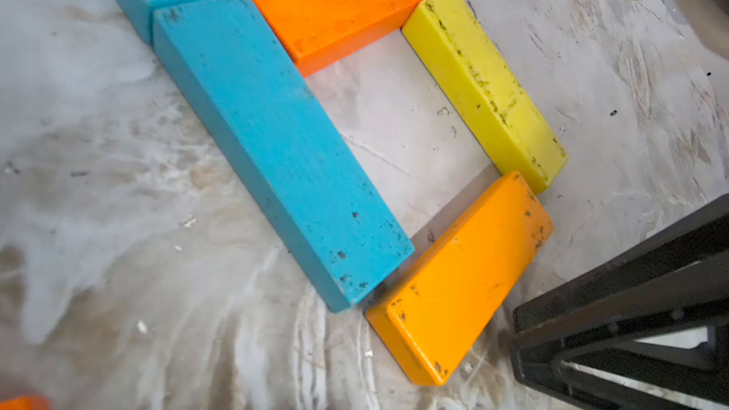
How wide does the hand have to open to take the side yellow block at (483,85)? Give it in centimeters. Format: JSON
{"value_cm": 3.0}

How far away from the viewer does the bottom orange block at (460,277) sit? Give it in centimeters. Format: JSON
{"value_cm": 12.0}

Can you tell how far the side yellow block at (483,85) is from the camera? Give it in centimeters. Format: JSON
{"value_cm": 15.1}

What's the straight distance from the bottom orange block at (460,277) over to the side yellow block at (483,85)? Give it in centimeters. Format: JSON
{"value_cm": 8.2}

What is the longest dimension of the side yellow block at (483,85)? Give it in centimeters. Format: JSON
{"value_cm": 8.8}

